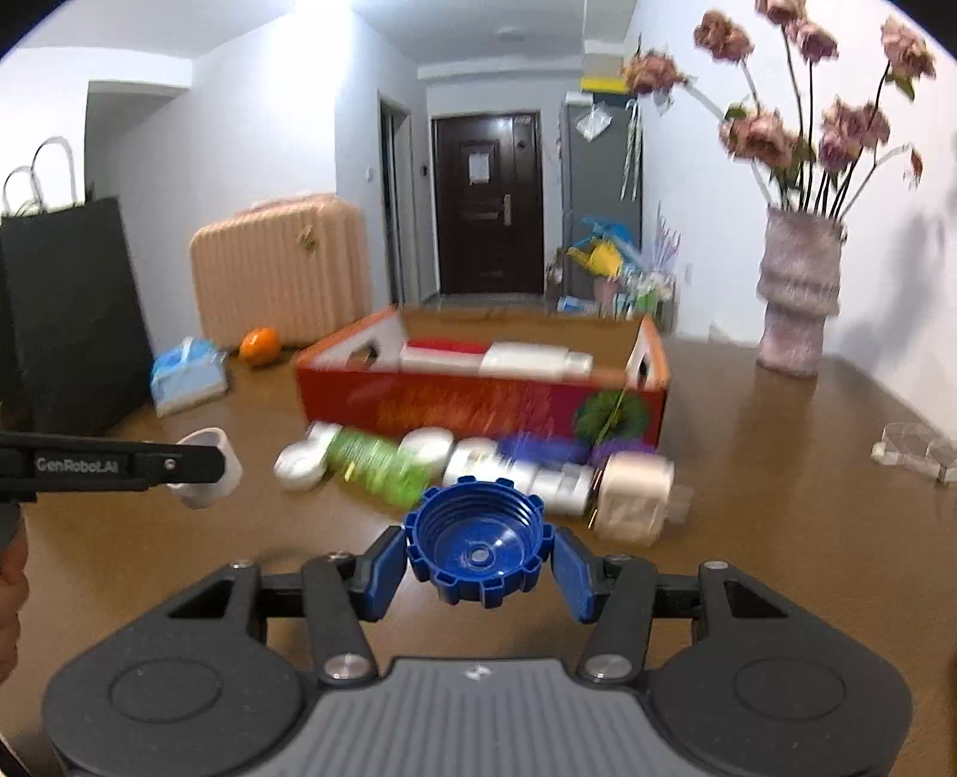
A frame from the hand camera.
### Given the location of the blue ridged cap at x=483, y=541, what camera-frame translation (left/right, up/down, forward/back) would bring the red cardboard box at x=353, y=381 to it?
[A] 0.110 m right; 0.080 m down; 0.224 m back
[B] 0.110 m left; 0.080 m up; 0.224 m back
[C] 0.110 m right; 0.080 m up; 0.224 m back
[D] 0.110 m left; 0.080 m down; 0.224 m back
[A]

### Is the blue ridged cap at x=483, y=541 skinnier than 0.07 m?
[A] No
[B] Yes
[B]

